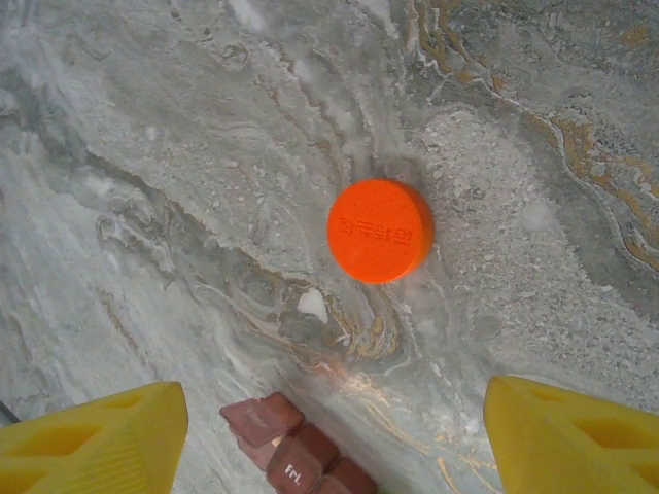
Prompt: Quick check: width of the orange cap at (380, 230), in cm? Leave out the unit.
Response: 5.3

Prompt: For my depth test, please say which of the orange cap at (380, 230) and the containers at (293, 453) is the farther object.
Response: containers

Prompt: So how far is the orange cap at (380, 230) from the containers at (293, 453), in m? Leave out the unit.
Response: 0.140

